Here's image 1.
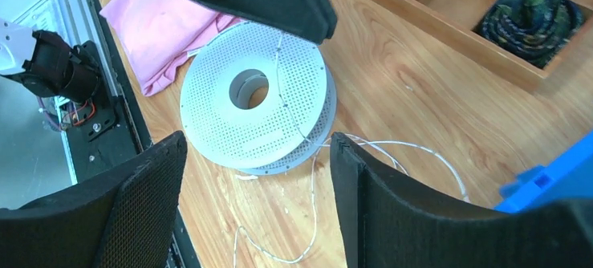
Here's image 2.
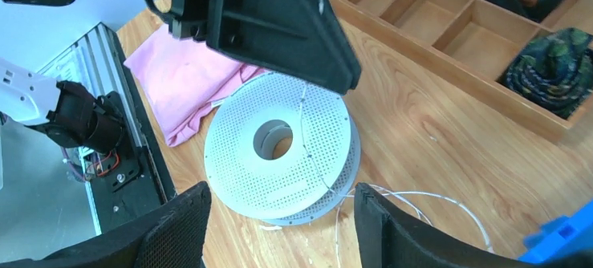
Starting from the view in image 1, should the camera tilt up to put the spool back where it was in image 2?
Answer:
yes
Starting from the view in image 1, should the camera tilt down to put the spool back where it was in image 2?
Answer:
no
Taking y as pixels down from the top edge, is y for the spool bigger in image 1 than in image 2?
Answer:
no
